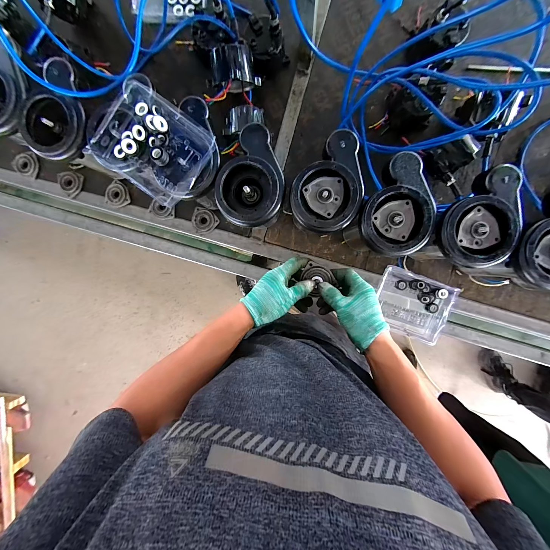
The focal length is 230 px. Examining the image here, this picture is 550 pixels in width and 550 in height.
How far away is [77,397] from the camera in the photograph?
4.961 ft

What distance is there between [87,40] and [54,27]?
72 millimetres

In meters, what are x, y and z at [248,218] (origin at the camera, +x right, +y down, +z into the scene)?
(-0.046, -0.097, 0.403)

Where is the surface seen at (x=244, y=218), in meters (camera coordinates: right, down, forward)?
(-0.053, -0.098, 0.401)

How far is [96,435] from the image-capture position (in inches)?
9.91

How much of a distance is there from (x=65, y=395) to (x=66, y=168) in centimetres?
159.9

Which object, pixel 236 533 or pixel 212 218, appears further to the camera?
pixel 212 218

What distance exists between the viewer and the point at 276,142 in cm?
56.4

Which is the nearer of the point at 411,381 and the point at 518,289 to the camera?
the point at 411,381

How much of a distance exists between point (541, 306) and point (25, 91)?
1.180m

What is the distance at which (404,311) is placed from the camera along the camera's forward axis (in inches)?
22.40

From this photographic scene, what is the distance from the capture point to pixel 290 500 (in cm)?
16.9

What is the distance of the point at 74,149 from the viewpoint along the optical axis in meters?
0.434

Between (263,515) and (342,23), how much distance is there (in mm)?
837

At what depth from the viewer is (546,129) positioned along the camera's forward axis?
0.510 metres

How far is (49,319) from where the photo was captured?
1.467 meters

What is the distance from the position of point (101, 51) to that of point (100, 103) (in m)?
0.348

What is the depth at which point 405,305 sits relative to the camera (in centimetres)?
56.7

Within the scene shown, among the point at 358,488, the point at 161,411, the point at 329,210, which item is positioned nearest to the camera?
the point at 358,488

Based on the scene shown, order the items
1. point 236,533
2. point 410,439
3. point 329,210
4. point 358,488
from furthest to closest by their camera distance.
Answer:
point 329,210, point 410,439, point 358,488, point 236,533

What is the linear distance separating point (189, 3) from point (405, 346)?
160.1 cm

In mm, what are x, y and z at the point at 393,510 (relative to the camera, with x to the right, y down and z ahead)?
(86, 172, 169)

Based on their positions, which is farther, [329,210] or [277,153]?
[277,153]
